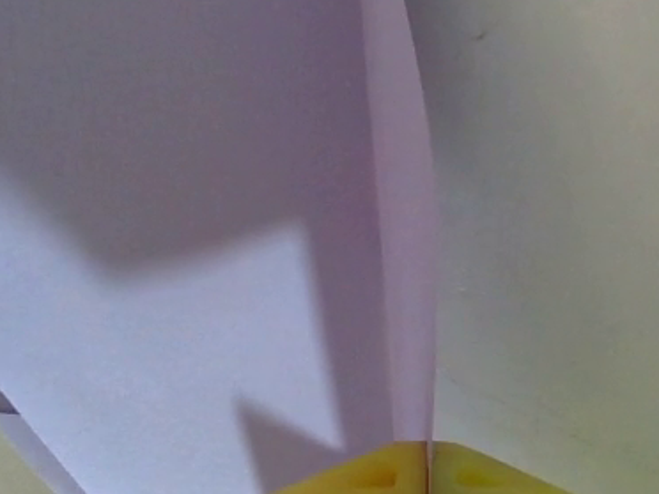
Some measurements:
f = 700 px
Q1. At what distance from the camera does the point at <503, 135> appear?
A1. ~89 mm

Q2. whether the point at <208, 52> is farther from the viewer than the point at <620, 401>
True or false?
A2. true

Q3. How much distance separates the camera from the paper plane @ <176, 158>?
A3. ~113 mm

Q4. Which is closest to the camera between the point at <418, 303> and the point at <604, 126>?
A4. the point at <604, 126>

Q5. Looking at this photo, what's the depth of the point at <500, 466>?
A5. ~81 mm

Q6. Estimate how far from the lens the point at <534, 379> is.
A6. ~95 mm

